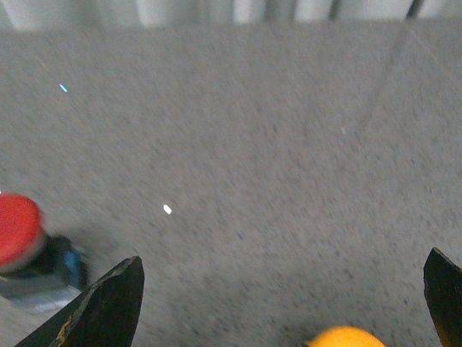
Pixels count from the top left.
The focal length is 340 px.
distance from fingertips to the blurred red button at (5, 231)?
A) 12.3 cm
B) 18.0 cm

A

